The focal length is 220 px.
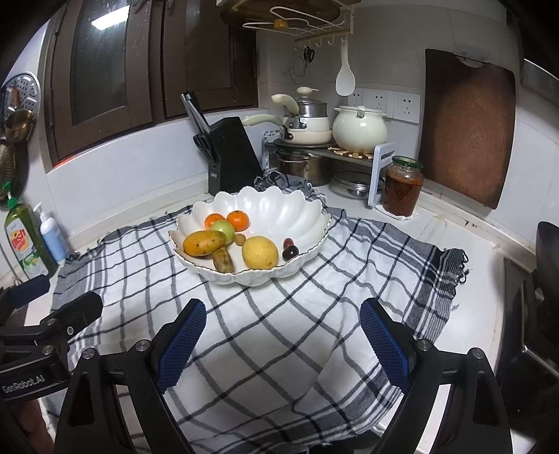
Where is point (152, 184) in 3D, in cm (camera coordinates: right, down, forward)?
(-39.2, -16.8, 55.1)

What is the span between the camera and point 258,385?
7.92 inches

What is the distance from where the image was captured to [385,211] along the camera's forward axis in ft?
1.700

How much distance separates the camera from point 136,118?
0.434m

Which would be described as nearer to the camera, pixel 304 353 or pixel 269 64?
pixel 304 353

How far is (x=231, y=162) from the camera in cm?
57.0

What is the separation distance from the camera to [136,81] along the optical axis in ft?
1.226

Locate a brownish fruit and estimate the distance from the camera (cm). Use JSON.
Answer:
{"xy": [222, 260], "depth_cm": 31.8}

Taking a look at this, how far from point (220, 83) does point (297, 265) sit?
69.1 centimetres

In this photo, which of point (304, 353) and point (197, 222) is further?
point (197, 222)

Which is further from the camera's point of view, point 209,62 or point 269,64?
point 269,64

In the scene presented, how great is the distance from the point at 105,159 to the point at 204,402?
0.616m

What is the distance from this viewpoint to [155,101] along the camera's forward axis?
47.7 centimetres

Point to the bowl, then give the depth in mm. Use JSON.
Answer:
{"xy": [300, 213], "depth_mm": 448}

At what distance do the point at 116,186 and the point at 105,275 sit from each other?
0.927 feet

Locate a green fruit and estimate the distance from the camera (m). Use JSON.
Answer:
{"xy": [223, 227], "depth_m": 0.384}

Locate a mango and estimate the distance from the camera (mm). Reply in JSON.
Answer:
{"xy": [204, 242], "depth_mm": 333}

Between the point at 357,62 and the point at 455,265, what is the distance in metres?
0.657

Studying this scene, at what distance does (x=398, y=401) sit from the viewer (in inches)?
6.53

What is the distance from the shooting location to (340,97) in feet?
2.004

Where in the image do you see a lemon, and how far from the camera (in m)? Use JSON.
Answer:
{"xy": [260, 251], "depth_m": 0.316}

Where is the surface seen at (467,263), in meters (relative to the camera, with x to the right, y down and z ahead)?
(0.400, 0.051, 0.336)

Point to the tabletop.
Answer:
(481, 277)
